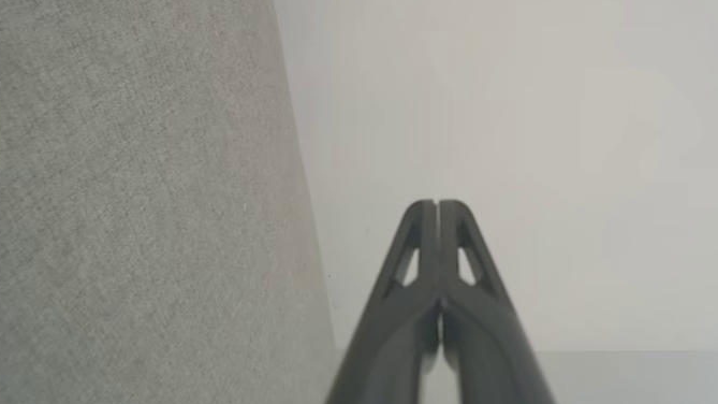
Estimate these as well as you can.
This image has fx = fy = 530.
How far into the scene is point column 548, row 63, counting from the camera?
It's 0.527 metres away.

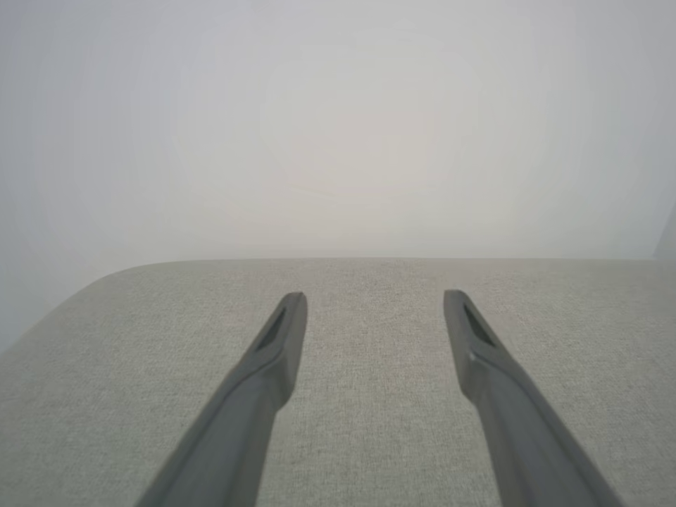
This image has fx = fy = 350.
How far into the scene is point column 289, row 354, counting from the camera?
It's 0.088 metres away.

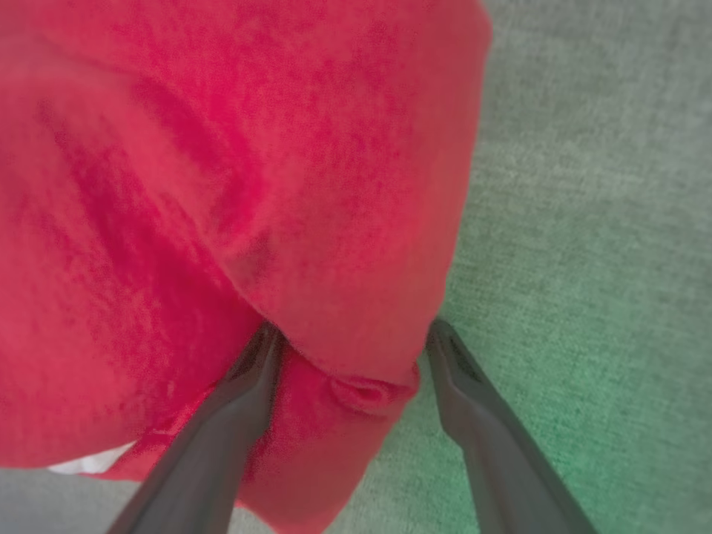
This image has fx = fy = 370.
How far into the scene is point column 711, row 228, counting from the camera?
It's 0.079 metres away.

